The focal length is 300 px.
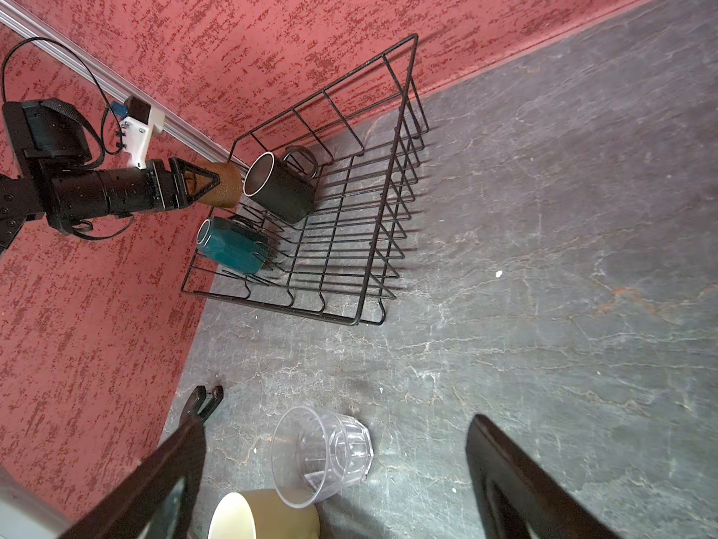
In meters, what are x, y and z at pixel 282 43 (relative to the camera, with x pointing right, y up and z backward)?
(-0.126, 0.344, -0.477)

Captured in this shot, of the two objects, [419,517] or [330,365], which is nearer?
[419,517]

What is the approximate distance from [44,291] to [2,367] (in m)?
0.139

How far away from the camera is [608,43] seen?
0.351 metres

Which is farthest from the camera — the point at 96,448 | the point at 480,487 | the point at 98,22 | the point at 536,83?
the point at 96,448

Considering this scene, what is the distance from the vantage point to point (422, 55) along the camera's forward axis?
0.463 meters

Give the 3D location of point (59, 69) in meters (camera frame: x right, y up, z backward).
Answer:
(-0.611, 0.380, -0.551)

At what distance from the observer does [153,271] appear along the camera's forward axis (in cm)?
68.8

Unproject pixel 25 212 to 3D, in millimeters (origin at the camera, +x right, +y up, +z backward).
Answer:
(-360, 57, -291)

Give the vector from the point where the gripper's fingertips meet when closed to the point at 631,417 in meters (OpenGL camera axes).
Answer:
(0.211, -0.055, -0.154)

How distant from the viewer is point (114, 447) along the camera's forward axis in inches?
24.72

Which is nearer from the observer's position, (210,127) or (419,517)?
(419,517)

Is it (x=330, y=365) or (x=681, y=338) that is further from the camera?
(x=330, y=365)

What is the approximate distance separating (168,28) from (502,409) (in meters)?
0.709

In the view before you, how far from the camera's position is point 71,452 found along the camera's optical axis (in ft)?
1.873

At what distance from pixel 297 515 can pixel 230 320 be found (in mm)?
396

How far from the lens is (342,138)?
597 mm

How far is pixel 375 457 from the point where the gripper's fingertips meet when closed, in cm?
29.8

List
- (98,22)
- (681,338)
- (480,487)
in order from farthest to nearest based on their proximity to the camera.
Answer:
1. (98,22)
2. (681,338)
3. (480,487)

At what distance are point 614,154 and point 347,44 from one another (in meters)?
0.374

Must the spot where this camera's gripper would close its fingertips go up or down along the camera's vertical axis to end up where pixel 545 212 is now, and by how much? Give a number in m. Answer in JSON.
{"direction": "up", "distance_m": 0.105}

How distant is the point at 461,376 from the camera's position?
32.7 cm

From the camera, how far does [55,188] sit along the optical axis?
0.316 meters

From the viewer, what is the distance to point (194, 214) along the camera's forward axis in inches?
30.11

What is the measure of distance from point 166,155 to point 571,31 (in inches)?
31.81

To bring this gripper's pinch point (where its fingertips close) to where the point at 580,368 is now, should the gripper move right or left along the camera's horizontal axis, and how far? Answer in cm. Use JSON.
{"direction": "right", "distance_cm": 19.4}

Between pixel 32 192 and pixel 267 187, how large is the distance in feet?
0.911
